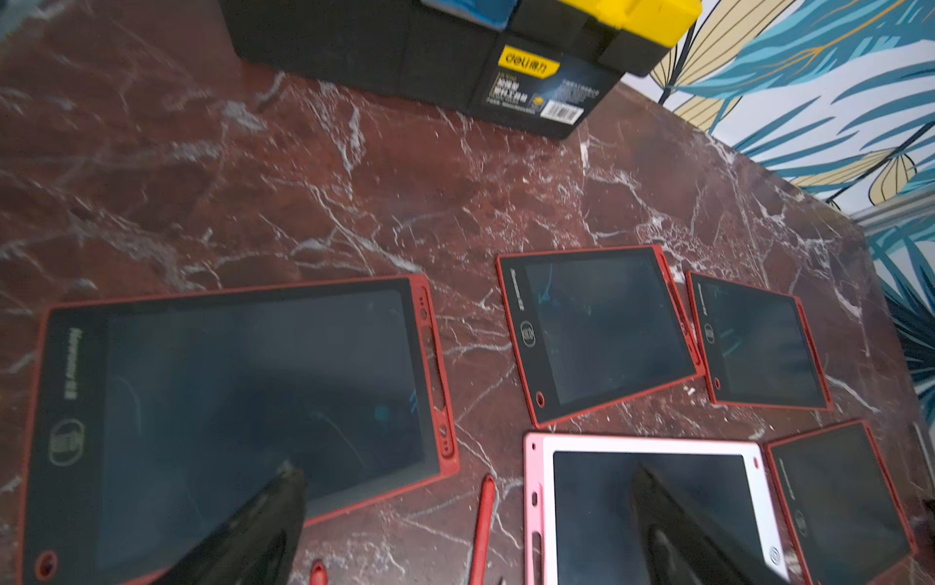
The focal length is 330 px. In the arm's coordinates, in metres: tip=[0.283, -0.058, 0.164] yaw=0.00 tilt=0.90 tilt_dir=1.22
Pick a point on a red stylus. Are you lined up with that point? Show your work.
Red stylus: at (488, 492)
Spot straight below the gripper: (380, 446)
Offset right in the picture ≈ 0.079 m
Offset up in the picture ≈ -0.031 m
Picture right, in the arm's axes = (cos(yaw), sin(yaw)) = (cos(0.00), sin(0.00)) = (1.000, 0.000)
Picture up, in the arm's axes = (-sin(yaw), cos(yaw)) = (0.000, 1.000)
Move = offset right × picture right + offset up × picture up = 0.079 × (1.000, 0.000) + (-0.031) × (0.000, 1.000) = (0.079, -0.031) m
New position = tip + move = (0.283, -0.058) + (0.079, -0.031) = (0.362, -0.089) m
Length of the move = √(0.079² + (-0.031)²) = 0.085 m
Lined up (within 0.02 m)? 0.085 ≥ 0.02, so no
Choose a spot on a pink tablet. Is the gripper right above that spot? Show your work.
Pink tablet: at (579, 468)
Spot straight below the gripper: (380, 446)
Offset right in the picture ≈ 0.161 m
Offset up in the picture ≈ -0.019 m
Picture right, in the arm's axes = (cos(yaw), sin(yaw)) = (cos(0.00), sin(0.00)) = (1.000, 0.000)
Picture up, in the arm's axes = (-sin(yaw), cos(yaw)) = (0.000, 1.000)
Move = offset right × picture right + offset up × picture up = 0.161 × (1.000, 0.000) + (-0.019) × (0.000, 1.000) = (0.161, -0.019) m
New position = tip + move = (0.283, -0.058) + (0.161, -0.019) = (0.444, -0.077) m
Length of the move = √(0.161² + (-0.019)²) = 0.162 m
Lined up (within 0.02 m)? 0.162 ≥ 0.02, so no
